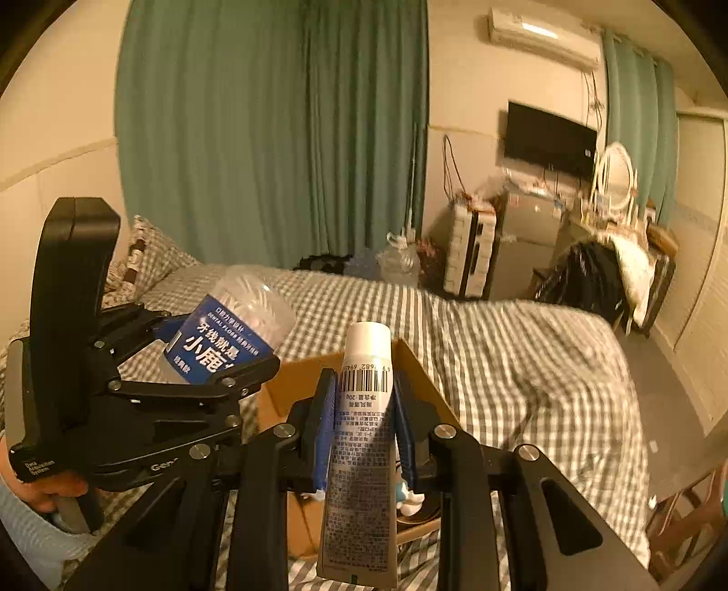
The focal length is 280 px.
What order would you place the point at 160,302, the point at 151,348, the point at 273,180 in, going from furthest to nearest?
1. the point at 273,180
2. the point at 160,302
3. the point at 151,348

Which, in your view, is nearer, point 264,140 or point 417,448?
point 417,448

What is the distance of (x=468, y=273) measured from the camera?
5.531ft

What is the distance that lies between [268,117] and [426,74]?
113.7 centimetres

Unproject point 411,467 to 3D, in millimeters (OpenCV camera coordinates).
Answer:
(13, 45, 68)

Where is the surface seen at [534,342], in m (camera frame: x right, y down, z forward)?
(0.306, 0.066, 0.437)

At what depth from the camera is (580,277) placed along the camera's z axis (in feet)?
2.866

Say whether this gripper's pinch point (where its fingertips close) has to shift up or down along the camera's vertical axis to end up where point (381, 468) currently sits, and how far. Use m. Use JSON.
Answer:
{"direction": "down", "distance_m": 0.021}

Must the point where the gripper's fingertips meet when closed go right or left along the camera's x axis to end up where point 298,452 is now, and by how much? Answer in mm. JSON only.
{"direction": "left", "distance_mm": 20}

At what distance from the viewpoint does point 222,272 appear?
719mm

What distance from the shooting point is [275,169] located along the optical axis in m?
1.564

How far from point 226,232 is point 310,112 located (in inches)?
49.00

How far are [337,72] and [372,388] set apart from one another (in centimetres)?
234.8

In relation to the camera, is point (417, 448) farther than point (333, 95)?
No

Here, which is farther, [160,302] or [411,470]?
[160,302]

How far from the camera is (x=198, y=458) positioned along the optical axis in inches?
2.31

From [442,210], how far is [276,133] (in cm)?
127.8

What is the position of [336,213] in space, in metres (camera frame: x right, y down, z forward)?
(-0.232, -0.740, 2.184)

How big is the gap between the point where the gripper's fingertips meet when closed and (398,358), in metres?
0.223

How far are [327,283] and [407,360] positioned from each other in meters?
0.360

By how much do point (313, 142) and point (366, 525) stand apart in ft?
7.463

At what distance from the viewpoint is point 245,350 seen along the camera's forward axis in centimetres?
15.7

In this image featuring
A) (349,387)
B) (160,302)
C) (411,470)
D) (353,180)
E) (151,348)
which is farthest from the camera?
(353,180)

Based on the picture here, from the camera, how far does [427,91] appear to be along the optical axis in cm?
152.2

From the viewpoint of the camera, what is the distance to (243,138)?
3.941ft

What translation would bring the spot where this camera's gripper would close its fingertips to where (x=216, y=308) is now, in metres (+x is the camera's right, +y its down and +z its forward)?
(-0.090, -0.034, 0.023)

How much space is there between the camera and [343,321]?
1.731ft
